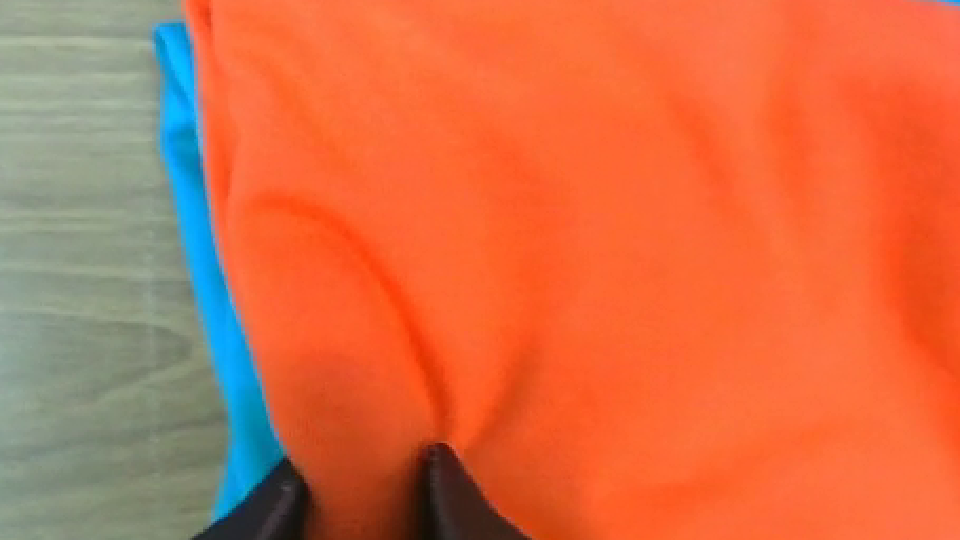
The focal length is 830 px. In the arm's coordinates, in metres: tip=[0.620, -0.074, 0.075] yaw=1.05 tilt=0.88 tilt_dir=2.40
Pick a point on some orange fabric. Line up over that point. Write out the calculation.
Orange fabric: at (653, 211)
Where the gripper would land: (368, 461)
Offset right in the picture ≈ 0.071 m
Offset up in the picture ≈ 0.050 m
Picture right, in the arm's axes = (cos(yaw), sin(yaw)) = (cos(1.05), sin(1.05)) = (0.498, 0.867)
Picture up, in the arm's axes = (-sin(yaw), cos(yaw)) = (-0.867, 0.498)
Move = offset right × picture right + offset up × picture up = 0.071 × (0.498, 0.867) + 0.050 × (-0.867, 0.498) = (-0.008, 0.086) m
Goal = tip + move = (0.620, -0.074) + (-0.008, 0.086) = (0.612, 0.012) m
Length of the move = √((-0.008)² + 0.086²) = 0.086 m
Lined up before moving (within 0.02 m)? 0.086 ≥ 0.02, so no
